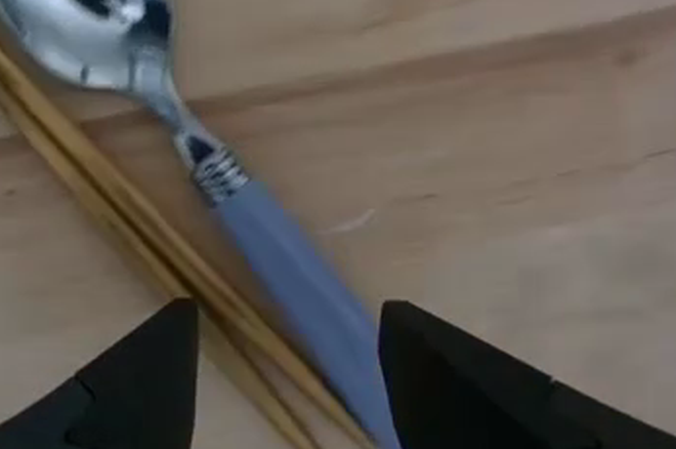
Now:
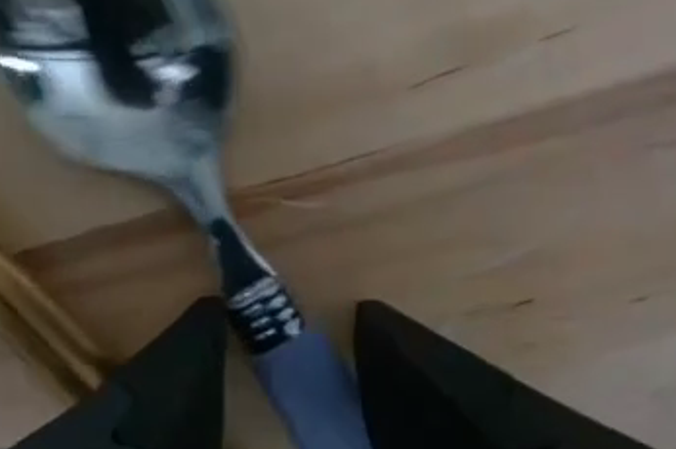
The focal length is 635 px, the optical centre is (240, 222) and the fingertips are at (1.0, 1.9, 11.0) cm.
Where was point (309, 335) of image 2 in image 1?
[256, 188]
